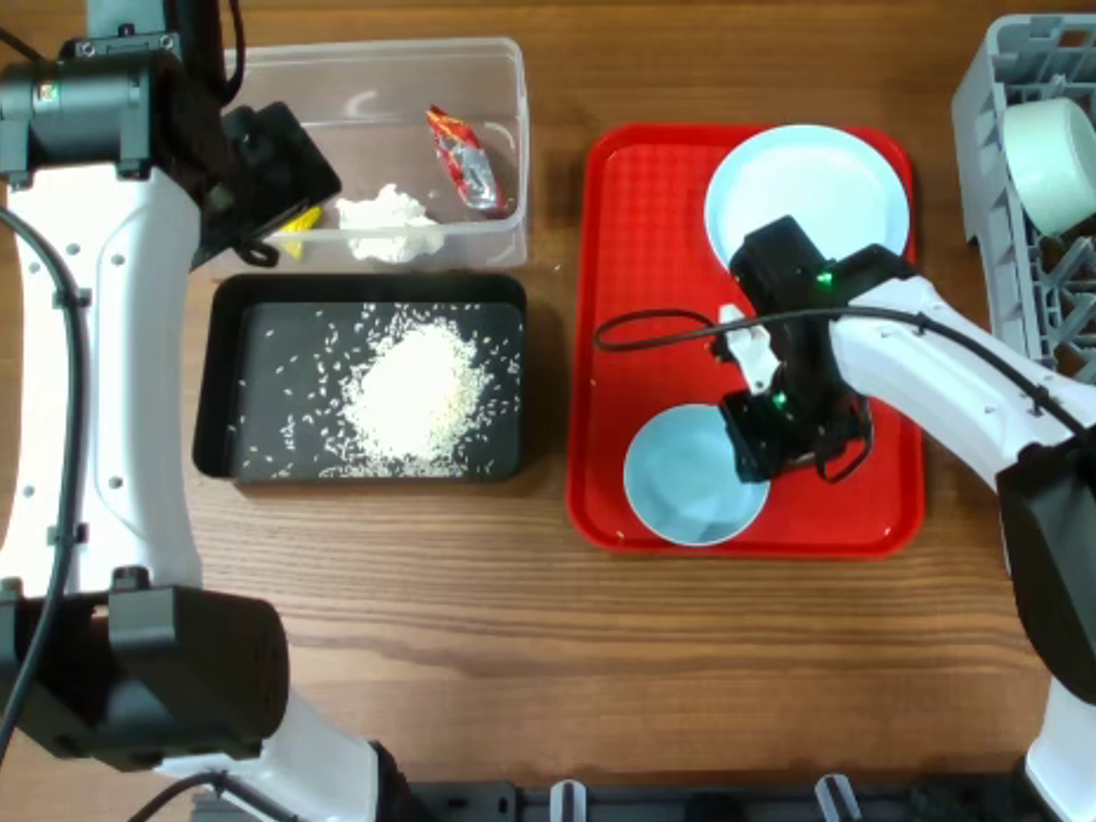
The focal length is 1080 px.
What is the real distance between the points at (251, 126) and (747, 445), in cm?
39.1
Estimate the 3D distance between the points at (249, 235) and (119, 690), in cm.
29.3
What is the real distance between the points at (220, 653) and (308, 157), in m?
0.350
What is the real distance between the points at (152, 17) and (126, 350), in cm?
18.5
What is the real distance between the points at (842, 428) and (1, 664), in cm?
56.8
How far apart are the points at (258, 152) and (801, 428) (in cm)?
40.1
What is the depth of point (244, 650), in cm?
46.4
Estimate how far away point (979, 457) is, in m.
0.546
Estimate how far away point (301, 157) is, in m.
0.670
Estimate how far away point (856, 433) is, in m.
0.819
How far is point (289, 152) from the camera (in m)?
0.668
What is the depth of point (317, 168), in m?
0.672
